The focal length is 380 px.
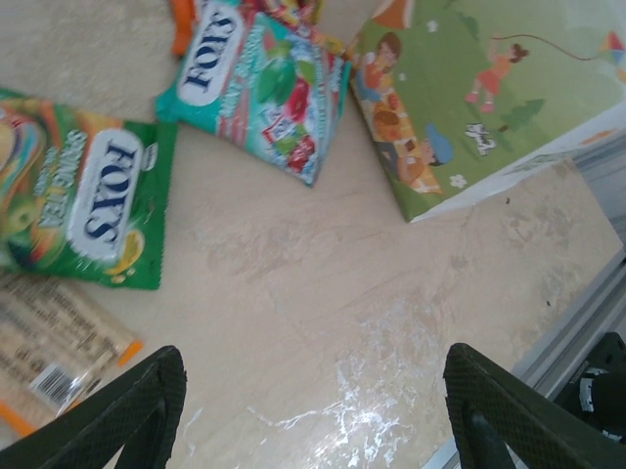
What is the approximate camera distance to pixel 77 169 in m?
0.248

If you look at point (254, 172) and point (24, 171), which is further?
point (254, 172)

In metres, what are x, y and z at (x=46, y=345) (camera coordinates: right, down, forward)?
(-0.157, 0.068, 0.226)

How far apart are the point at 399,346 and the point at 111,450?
0.311 metres

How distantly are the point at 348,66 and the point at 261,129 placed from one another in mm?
121

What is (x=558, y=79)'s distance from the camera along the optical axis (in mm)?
234

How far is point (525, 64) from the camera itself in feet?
0.797

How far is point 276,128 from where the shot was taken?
321 millimetres

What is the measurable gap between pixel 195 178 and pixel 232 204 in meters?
0.037

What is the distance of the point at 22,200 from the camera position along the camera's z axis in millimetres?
225

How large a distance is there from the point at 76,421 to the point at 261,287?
248 millimetres

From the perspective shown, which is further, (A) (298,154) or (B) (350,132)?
(B) (350,132)

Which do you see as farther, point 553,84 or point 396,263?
point 396,263

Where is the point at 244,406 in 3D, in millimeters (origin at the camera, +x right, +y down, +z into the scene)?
(-47, 127, 276)

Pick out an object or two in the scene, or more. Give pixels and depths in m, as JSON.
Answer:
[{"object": "green shiny packet", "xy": [82, 211], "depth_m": 0.240}, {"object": "small orange-edged bar", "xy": [54, 352], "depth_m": 0.226}, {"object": "teal-and-red candy bag", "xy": [259, 84], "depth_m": 0.317}]

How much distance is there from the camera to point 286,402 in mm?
289

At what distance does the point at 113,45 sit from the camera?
31.7cm

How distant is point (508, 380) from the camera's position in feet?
0.236
